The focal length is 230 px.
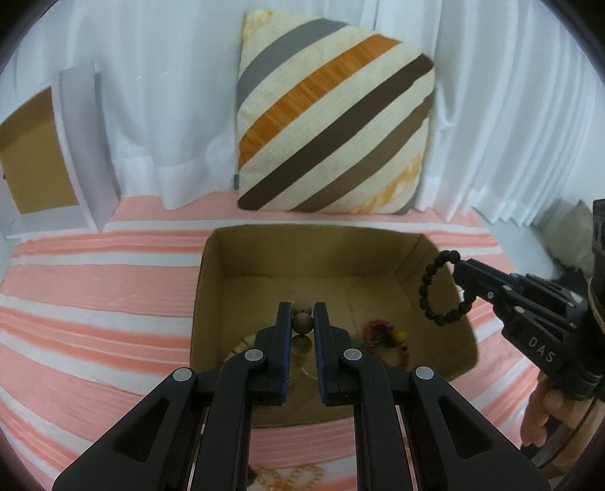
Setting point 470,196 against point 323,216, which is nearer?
point 323,216

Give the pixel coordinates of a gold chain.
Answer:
(291, 474)

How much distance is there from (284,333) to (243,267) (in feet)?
0.690

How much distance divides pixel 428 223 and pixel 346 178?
255 mm

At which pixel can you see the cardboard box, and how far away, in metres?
[211, 302], 0.229 metres

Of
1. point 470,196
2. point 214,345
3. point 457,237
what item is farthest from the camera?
point 470,196

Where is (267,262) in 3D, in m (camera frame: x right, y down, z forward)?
(-0.041, 0.016, 0.290)

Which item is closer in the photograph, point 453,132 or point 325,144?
point 325,144

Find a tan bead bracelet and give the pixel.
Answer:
[302,320]

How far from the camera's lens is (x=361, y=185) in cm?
40.3

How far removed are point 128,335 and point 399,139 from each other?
526 millimetres

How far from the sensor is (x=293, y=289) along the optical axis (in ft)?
1.017

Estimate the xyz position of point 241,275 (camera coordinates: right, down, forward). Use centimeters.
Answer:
(-7.9, 3.5, 30.3)

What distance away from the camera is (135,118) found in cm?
29.3

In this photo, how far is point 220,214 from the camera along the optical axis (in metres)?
0.401

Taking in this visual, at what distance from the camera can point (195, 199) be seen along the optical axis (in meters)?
0.415

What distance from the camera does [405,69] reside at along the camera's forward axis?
302 mm

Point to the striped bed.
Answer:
(94, 287)

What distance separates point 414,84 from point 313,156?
260mm

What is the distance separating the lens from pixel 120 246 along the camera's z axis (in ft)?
1.016

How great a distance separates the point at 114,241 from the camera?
1.028 ft
